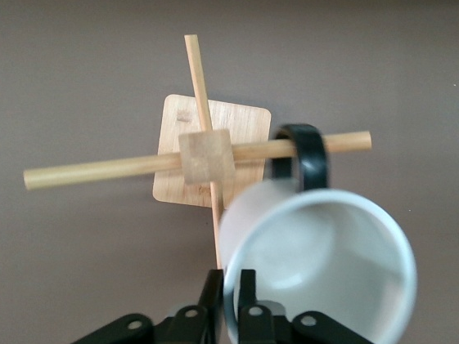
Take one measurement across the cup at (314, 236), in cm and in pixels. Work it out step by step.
True size ≈ 10.1 cm
Endpoints: (219, 233), (406, 239)
Size in pixels = √((406 - 219)² + (239 - 233)²) = 187 px
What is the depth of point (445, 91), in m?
0.53
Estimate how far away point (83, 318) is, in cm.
46.8
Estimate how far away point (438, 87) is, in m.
0.52
